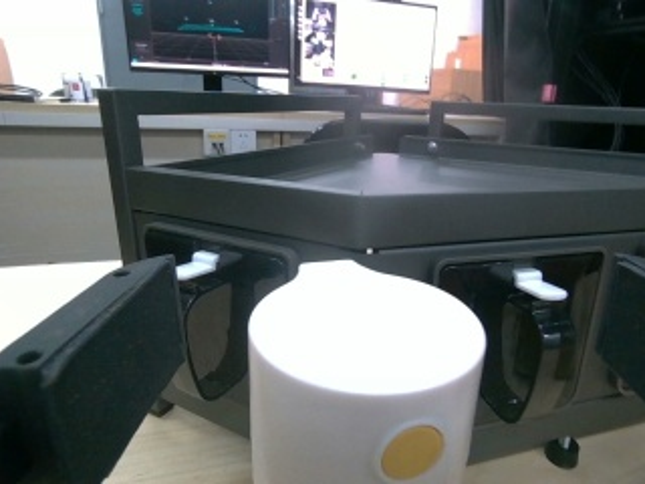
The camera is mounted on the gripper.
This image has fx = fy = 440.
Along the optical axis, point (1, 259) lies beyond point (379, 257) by 1.26 meters.
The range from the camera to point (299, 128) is 1.57 meters.
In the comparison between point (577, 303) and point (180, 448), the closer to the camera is point (577, 303).
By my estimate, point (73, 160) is 1.40 meters from the camera.
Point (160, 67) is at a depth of 1.72 meters.
